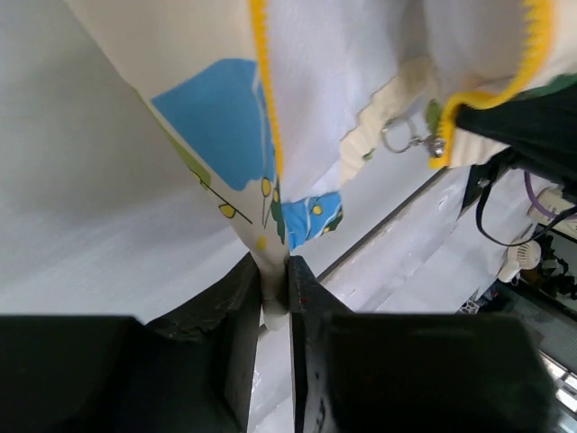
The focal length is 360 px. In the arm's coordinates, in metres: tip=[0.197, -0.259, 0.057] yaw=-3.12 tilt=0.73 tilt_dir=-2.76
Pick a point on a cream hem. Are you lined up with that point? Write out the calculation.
Cream hem: at (270, 271)
Spot straight below the gripper: (216, 209)
Offset right in the image ≈ -0.011 m (measured parallel to the ground, though from here the point appears right of the landing spot)
Offset up in the image ≈ 0.009 m (measured parallel to the ground, though from here the point appears below the landing spot)
Image right, in the arm's axes = (cos(yaw), sin(yaw)) = (cos(-3.12), sin(-3.12)) = (-1.000, -0.022)
Image up, in the arm's axes = (-sin(yaw), cos(yaw)) = (0.022, -1.000)
Move = offset right * image right + offset up * image up = -0.011 * (-1.000, -0.022) + 0.009 * (0.022, -1.000) = (0.011, -0.009) m
New position = tip + move = (0.197, -0.259) + (0.011, -0.009) = (0.208, -0.268) m
Length of the move = sqrt(0.011^2 + (-0.009)^2) = 0.014 m
Lined up (within 0.02 m)? 0.014 < 0.02, so yes
